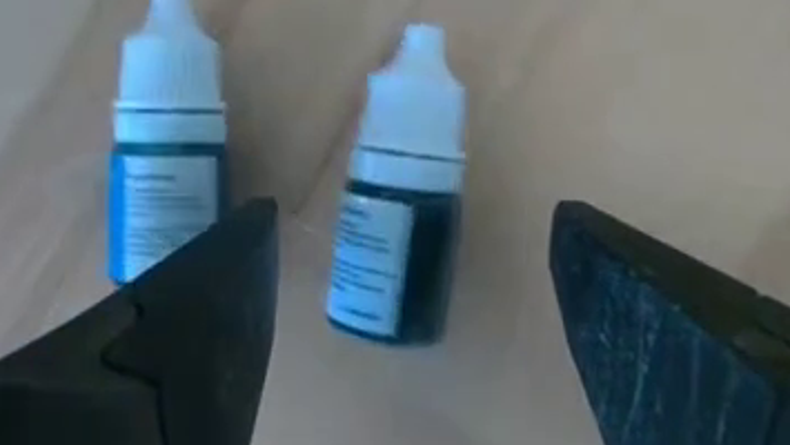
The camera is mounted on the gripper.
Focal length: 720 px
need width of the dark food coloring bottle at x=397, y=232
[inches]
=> About 0.6 in
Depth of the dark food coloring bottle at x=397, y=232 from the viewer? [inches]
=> About 4.1 in
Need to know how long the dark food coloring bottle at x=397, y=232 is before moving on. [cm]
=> About 4.9 cm
